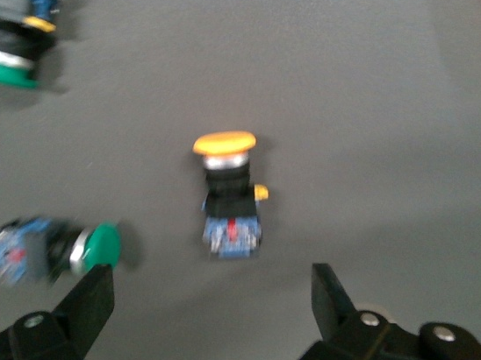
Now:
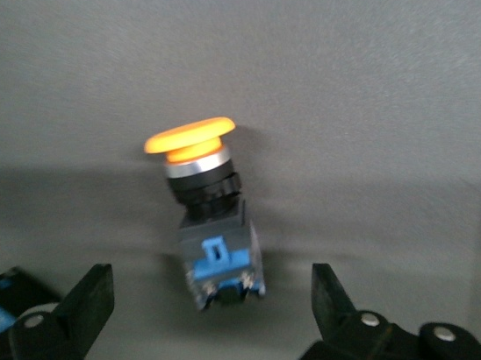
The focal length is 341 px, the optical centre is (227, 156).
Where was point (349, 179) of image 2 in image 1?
out of view
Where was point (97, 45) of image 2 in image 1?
out of view
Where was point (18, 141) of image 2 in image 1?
out of view
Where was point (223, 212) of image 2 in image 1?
moved
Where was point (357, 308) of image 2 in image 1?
on the gripper
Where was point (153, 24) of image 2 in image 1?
out of view
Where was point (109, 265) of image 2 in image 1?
on the gripper
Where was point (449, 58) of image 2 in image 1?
out of view
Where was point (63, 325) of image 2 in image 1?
on the gripper
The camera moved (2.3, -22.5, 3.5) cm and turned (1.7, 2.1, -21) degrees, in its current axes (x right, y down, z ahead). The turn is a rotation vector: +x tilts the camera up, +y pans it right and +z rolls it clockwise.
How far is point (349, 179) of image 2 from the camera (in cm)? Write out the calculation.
Same point in image 1: out of view, so can't triangulate
Estimated depth: about 17.2 cm
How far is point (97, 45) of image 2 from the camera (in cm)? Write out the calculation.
Same point in image 1: out of view, so can't triangulate
Estimated depth: about 17.0 cm
